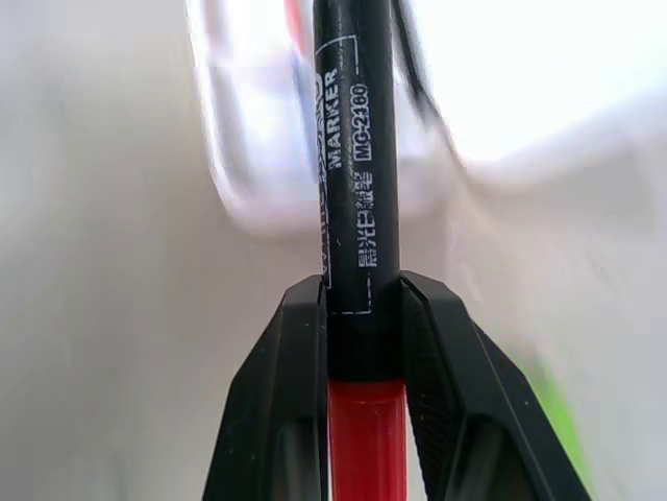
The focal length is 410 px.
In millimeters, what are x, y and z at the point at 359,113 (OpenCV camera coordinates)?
(6, -28, 85)

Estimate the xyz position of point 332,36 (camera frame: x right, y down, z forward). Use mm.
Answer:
(1, -45, 86)

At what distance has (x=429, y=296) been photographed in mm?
77

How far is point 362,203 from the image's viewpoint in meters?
0.09

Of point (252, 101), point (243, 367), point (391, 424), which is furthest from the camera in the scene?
point (252, 101)

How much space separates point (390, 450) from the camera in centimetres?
9.1

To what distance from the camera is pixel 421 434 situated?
7.5 centimetres

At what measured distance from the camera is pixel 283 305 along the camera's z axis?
7.7cm

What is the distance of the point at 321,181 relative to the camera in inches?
3.60

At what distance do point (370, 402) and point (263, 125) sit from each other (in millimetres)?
133

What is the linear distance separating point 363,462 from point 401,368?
23 millimetres

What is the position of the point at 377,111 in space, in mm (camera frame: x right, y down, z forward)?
(10, -29, 86)

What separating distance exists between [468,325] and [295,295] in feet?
0.11

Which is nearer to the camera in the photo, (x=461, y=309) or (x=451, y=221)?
(x=461, y=309)

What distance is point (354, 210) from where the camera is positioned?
86 mm

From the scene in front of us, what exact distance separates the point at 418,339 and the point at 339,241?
2.6 centimetres

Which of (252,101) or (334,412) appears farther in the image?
(252,101)

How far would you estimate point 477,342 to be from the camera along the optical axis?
6.6 cm

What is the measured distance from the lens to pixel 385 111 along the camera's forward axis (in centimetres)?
8.7

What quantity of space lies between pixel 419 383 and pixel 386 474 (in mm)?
32

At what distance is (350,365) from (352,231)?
2.9 cm

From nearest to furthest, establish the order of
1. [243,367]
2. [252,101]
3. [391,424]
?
[243,367] → [391,424] → [252,101]

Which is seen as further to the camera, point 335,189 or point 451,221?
point 451,221
